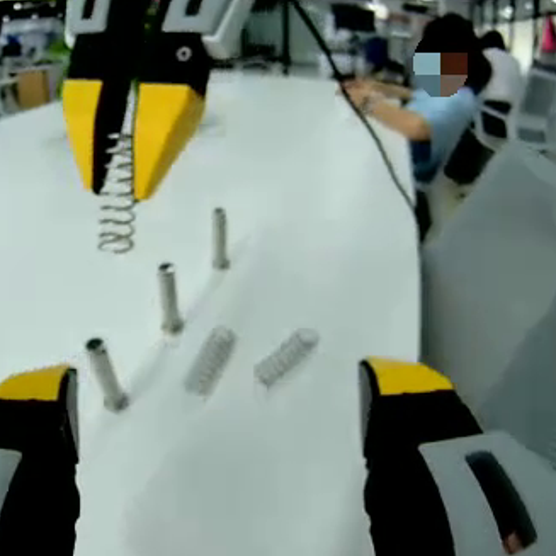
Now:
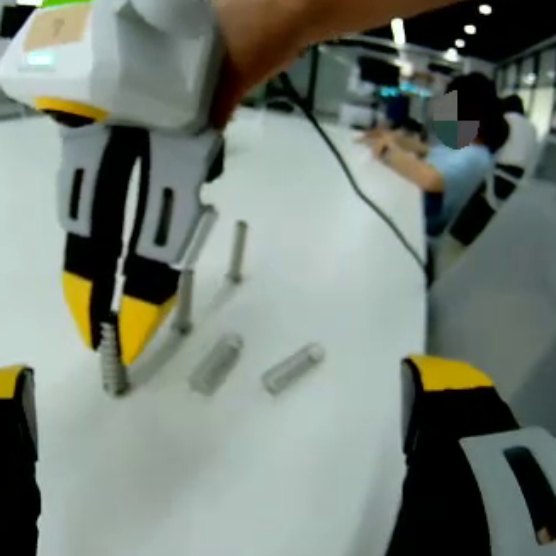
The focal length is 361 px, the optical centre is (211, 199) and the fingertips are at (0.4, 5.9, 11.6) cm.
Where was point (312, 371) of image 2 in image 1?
[306, 356]
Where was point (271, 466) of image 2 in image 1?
[270, 462]
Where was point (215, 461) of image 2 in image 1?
[211, 465]
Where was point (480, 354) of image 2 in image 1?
[474, 325]
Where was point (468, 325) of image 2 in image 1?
[462, 294]
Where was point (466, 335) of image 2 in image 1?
[460, 304]
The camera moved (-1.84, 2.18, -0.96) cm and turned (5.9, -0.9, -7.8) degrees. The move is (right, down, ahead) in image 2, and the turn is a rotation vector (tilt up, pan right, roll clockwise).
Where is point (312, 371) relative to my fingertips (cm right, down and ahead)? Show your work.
In image 1: (306, 356)
Lens distortion: large, but it has little effect on this depth
Corrected for the turn = (306, 356) rotated by (-5.9, 0.9, 7.8) degrees = (291, 416)
Disparity in y = 416 − 371 = 45 px
Pixels from centre = 416 − 199 = 217 px
Depth = (focal length × move down − pixels from centre × move ahead) / disparity = (361 × 2.18 − 217 × (-0.96)) / 45 = (786.98 − (-208.32)) / 45 = 995.3 / 45 = 22.1 cm
Right of the camera ≈ 6.9 cm
Down from the camera ≈ 11.8 cm
Offset = (right, down, depth) − fingertips = (6.9, 11.8, 22.1) − (0.4, 5.9, 11.6) = (6.5, 5.9, 10.5) cm
Between the fingers? no
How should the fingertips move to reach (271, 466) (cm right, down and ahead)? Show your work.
In image 1: (270, 462)
Lens distortion: too large to triangulate
Depth ≈ 15.5 cm
Right of the camera ≈ 3.3 cm
Down from the camera ≈ 14.6 cm
Offset = (right, down, depth) − fingertips = (3.3, 14.6, 15.5) − (0.4, 5.9, 11.6) = (2.9, 8.7, 3.9) cm
Between the fingers? no
